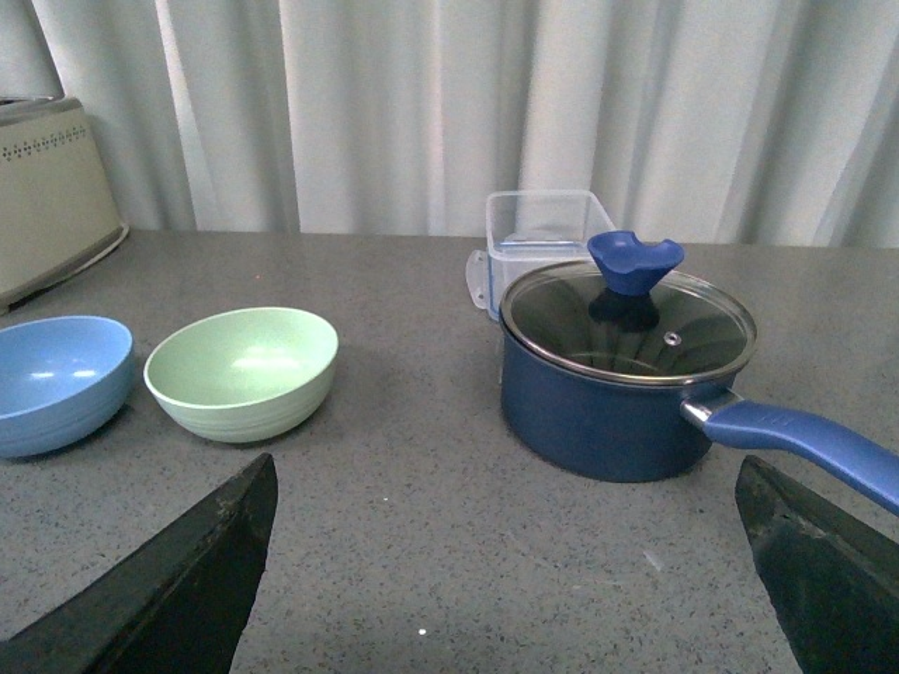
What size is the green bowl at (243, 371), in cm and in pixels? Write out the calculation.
Real size ≈ 12.8 cm
Edges: (143, 375), (333, 375)
Size in pixels = 333 − 143 = 190 px
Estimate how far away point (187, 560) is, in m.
0.072
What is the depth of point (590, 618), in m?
0.289
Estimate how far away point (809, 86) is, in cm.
68.7
